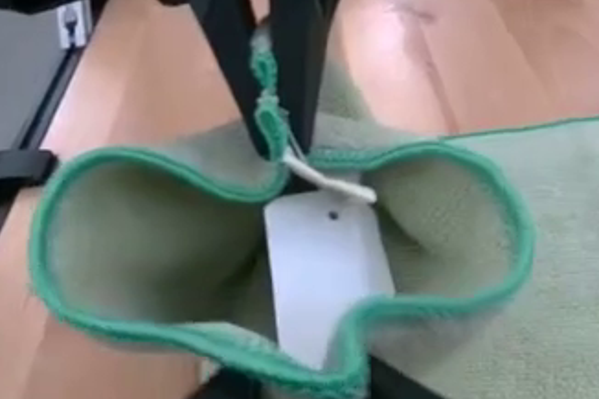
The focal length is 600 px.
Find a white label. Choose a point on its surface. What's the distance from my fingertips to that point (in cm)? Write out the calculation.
Where the fingertips would meet: pixel (299, 382), depth ≈ 10.9 cm
White label: pixel (326, 254), depth ≈ 13.6 cm
Ahead = object depth - fingertip depth = 13.6 - 10.9 = 2.7 cm
Right of the fingertips ≈ 0.9 cm
Down from the fingertips ≈ -2.4 cm
Distance = sqrt(ahead^2 + right^2 + down^2) = sqrt(2.7^2 + 0.9^2 + (-2.4)^2) = 3.7 cm
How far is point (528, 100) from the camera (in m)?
0.29
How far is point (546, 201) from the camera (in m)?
0.24
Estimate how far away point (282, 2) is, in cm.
14.8
